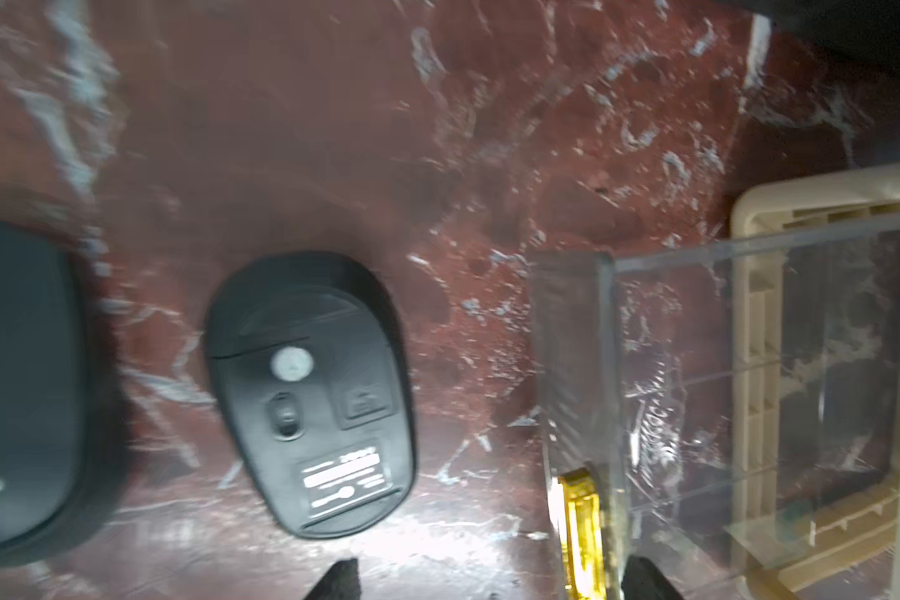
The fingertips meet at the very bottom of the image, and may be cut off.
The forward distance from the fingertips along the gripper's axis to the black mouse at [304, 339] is 0.054m.
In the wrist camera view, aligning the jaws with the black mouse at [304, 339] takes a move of 0.057m to the left and 0.029m up.
